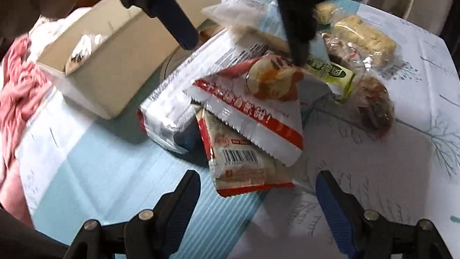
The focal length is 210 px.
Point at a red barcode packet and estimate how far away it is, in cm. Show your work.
Pixel: (239, 159)
Endpoints: (215, 189), (249, 141)
Size in pixels = √((249 − 215)² + (189 − 141)²) = 59 px
Actual size ≈ 4.1 cm
Depth = focal length × actual size ÷ size in pixels = 210 × 4.1 ÷ 59 = 14.6 cm
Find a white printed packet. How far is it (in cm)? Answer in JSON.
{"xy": [175, 102], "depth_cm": 17.3}
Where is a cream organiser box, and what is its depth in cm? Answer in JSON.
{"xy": [122, 61], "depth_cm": 18.6}
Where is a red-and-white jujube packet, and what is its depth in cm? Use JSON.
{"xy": [257, 102], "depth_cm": 14.9}
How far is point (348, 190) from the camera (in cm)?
16.8
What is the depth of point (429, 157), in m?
0.18
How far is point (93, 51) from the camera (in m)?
0.15
